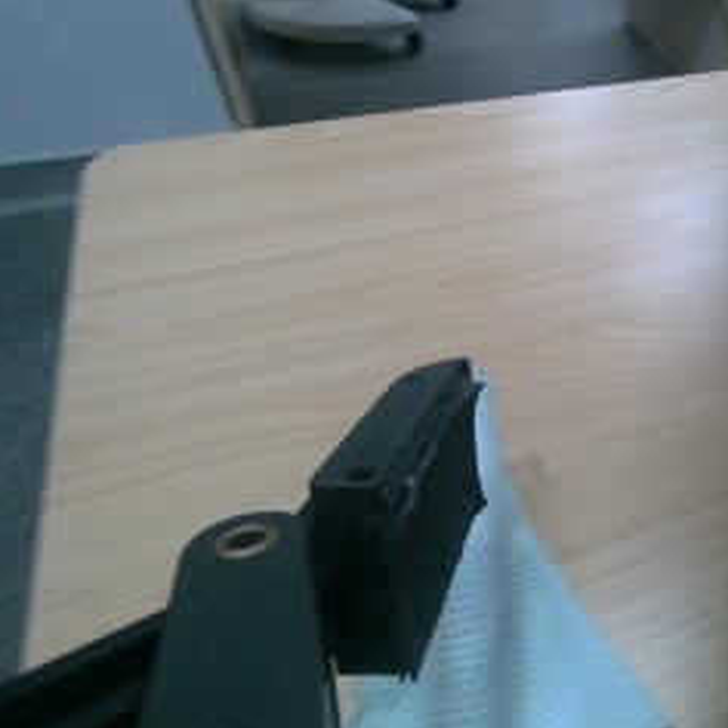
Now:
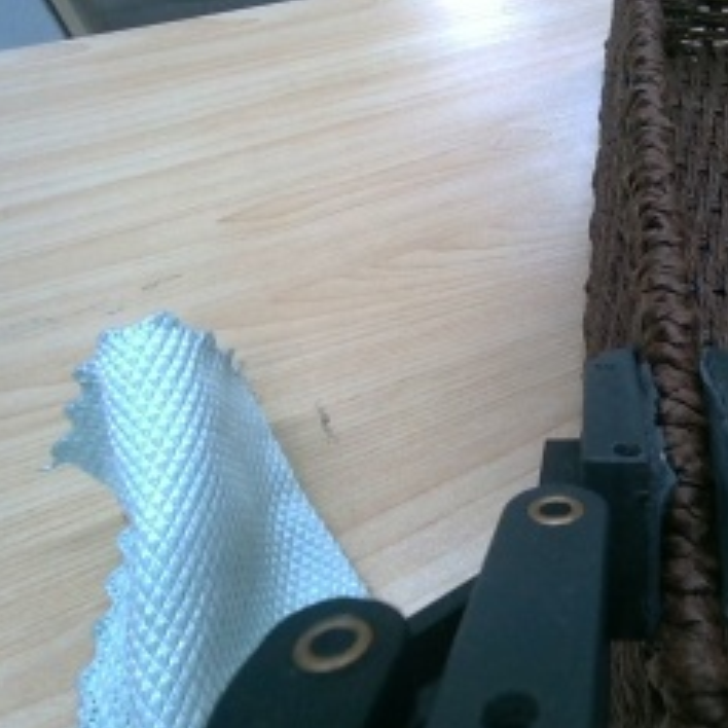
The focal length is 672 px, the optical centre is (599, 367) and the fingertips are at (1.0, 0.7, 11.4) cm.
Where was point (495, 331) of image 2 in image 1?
[678, 402]
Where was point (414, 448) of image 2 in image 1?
[615, 498]
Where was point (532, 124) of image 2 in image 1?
[694, 224]
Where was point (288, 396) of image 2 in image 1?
[504, 441]
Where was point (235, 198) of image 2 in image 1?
[450, 266]
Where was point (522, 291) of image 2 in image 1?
[700, 369]
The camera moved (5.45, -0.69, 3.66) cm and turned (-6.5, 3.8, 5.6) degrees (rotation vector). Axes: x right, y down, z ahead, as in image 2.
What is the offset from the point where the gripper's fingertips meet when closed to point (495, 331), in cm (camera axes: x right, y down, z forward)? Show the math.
Match in image 1: (678, 402)
Lens distortion: small
With the camera's turn undone = (678, 402) rotated by (6.5, -3.8, -5.6) degrees = (632, 320)
Disparity in x = 632 - 495 = 137 px
Pixels from centre = 632 - 599 = 33 px
Depth = (focal length × move right - pixels from centre × move ahead) / disparity = (672 × 5.45 - 33 × 3.66) / 137 = (3662.4 - 120.78) / 137 = 3541.62 / 137 = 25.9 cm
Right of the camera = (x - centre x) × depth / focal length = (495 - 599) × 25.9 / 672 = -4.0 cm
Down from the camera = (y - centre y) × depth / focal length = (331 - 367) × 25.9 / 672 = -1.4 cm
From the fingertips = (right, down, depth) - fingertips = (-4.0, -1.4, 25.9) - (1.0, 0.7, 11.4) = (-5.0, -2.1, 14.5) cm
Between the fingers? no
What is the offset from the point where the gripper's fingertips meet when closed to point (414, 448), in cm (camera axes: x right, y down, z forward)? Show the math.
Match in image 1: (615, 498)
Lens distortion: small
With the camera's turn undone = (615, 498) rotated by (6.5, -3.8, -5.6) degrees = (579, 420)
Disparity in x = 579 - 414 = 165 px
Pixels from centre = 579 - 599 = -20 px
Depth = (focal length × move right - pixels from centre × move ahead) / disparity = (672 × 5.45 - (-20) × 3.66) / 165 = (3662.4 - (-73.2)) / 165 = 3735.6 / 165 = 22.6 cm
Right of the camera = (x - centre x) × depth / focal length = (414 - 599) × 22.6 / 672 = -6.2 cm
Down from the camera = (y - centre y) × depth / focal length = (448 - 367) × 22.6 / 672 = 2.7 cm
From the fingertips = (right, down, depth) - fingertips = (-6.2, 2.7, 22.6) - (1.0, 0.7, 11.4) = (-7.2, 2.0, 11.2) cm
Between the fingers? no
